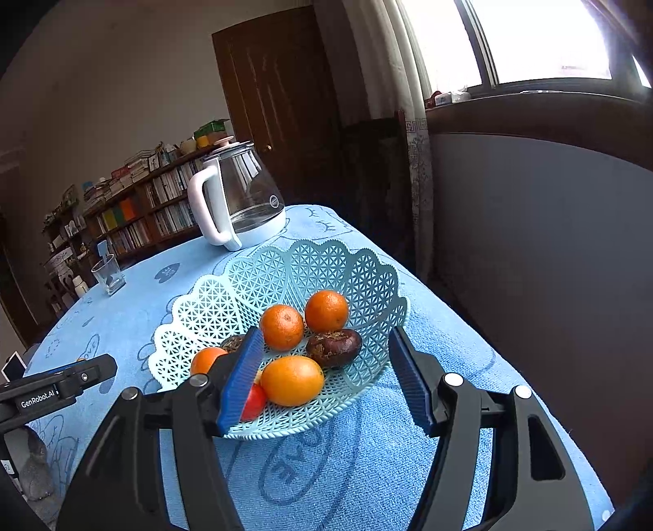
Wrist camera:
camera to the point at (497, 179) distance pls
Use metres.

It's roughly 0.569 metres from the lens.

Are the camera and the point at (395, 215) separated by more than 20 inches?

Yes.

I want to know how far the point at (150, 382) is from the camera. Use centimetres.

19.9 centimetres or so.

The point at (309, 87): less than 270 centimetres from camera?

Yes.

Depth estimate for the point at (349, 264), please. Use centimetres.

The point at (349, 264) sits about 24.5 centimetres away.

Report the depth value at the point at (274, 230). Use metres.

Close to 0.462 metres.

